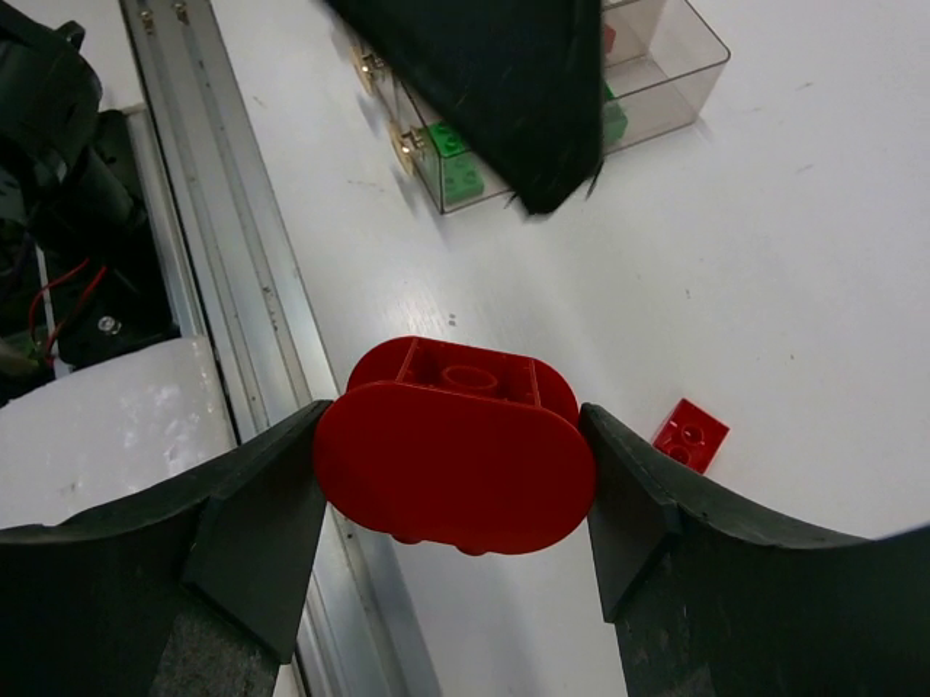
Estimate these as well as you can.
In the image, is the rounded red lego at column 455, row 465 down or up with respect to the containers at column 661, row 66? down
does moving the containers at column 661, row 66 to the rounded red lego at column 455, row 465 mean bringing it closer to the camera or farther from the camera? closer
Toward the containers at column 661, row 66: must the rounded red lego at column 455, row 465 shift left or right in the frame? right
Hey, can you tell me if the rounded red lego at column 455, row 465 is wider than 0.026 m? (Y/N) Y
